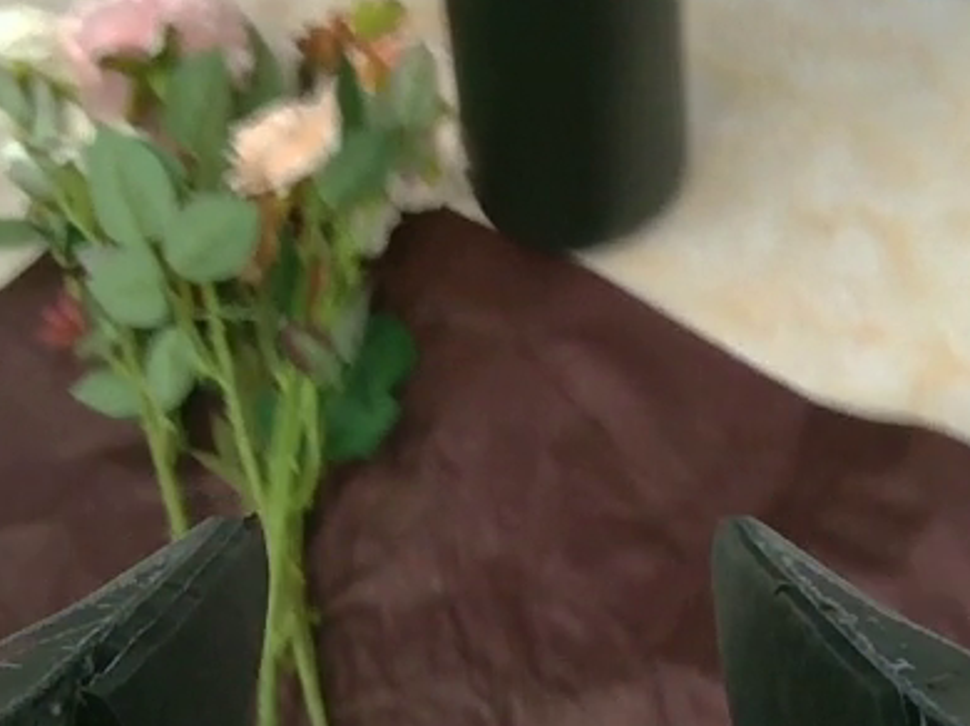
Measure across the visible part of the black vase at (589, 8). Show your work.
Actual size ≈ 8.5 cm
Opposite edges: (447, 22), (677, 0)
Size in the image = √((677 - 447)² + (22 - 0)²) = 231 px
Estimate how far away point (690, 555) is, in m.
0.401
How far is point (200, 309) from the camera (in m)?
0.434
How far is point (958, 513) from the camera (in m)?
0.374
